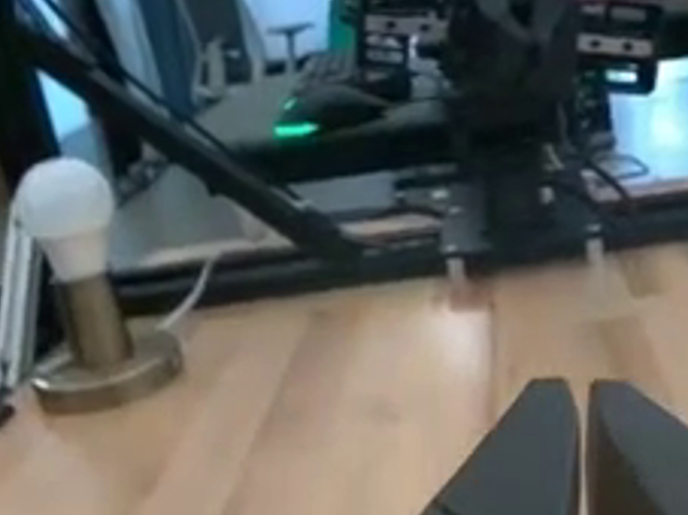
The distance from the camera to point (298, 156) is 108.0 centimeters.
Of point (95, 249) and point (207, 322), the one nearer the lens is point (95, 249).
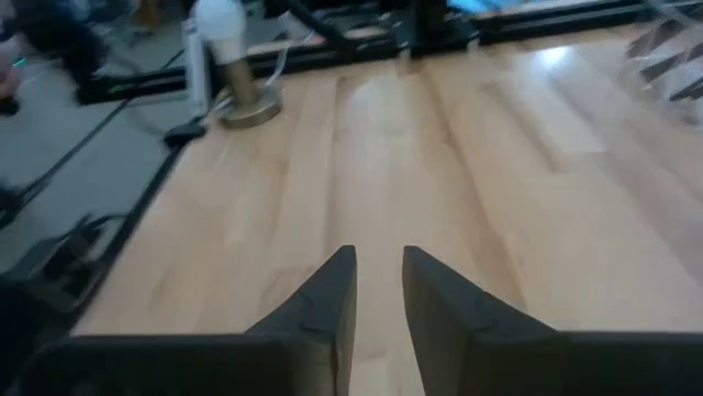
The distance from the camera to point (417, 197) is 32.7 centimeters.
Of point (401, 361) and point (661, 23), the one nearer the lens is point (401, 361).
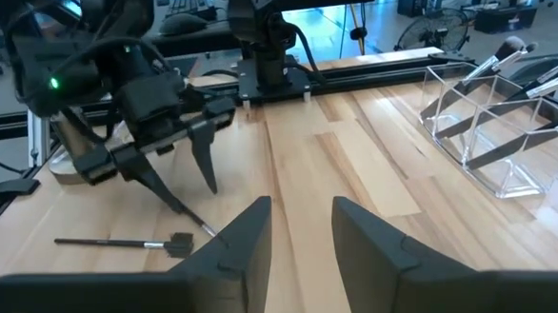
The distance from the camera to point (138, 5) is 30.3 centimeters.
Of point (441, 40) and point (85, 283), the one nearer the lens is point (85, 283).
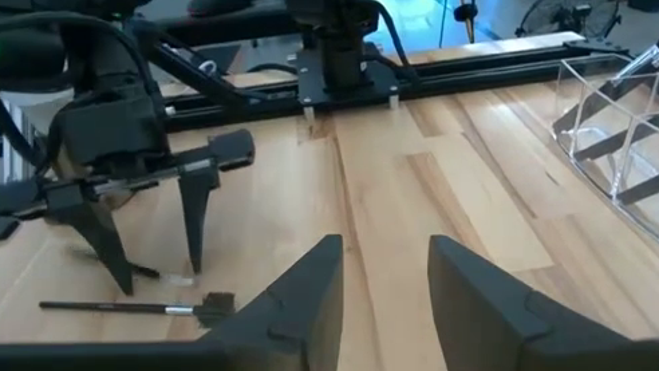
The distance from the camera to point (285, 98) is 54.8 centimeters.
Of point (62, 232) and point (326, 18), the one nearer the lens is point (62, 232).
